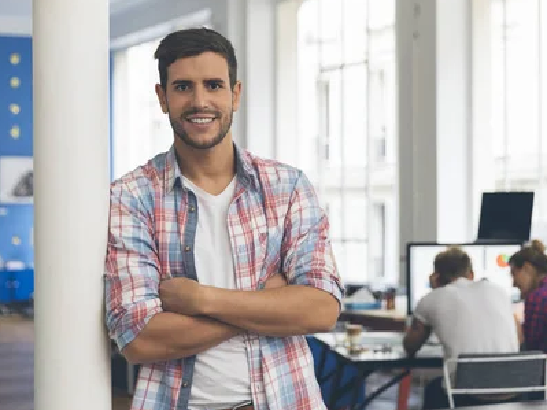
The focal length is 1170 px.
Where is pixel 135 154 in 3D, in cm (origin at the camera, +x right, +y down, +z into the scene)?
(-199, -73, 1687)

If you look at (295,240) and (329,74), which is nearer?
(295,240)

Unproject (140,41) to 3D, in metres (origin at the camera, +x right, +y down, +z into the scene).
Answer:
(-1.80, -2.21, 15.89)

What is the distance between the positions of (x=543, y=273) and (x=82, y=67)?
423 cm

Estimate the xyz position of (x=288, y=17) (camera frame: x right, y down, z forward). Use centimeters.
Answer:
(16, -200, 1250)

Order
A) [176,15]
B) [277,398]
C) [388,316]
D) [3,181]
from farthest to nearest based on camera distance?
[3,181] → [176,15] → [388,316] → [277,398]

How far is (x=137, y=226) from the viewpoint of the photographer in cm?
239

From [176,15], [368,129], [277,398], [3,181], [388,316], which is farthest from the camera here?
[3,181]

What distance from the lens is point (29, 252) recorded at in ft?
57.2

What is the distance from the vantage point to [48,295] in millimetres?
2411

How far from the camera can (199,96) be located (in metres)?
2.32

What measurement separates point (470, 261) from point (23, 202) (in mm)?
12259

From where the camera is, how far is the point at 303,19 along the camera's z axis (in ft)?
41.1

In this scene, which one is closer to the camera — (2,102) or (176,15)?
(176,15)

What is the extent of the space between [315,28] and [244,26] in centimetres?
81

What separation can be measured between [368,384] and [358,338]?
147 inches

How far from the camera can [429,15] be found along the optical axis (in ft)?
31.3

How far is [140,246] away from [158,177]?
5.9 inches

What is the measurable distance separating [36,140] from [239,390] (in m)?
0.67

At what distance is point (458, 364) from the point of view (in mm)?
5167

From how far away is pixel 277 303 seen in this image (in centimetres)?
230

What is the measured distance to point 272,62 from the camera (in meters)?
12.6

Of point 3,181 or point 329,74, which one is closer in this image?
point 329,74
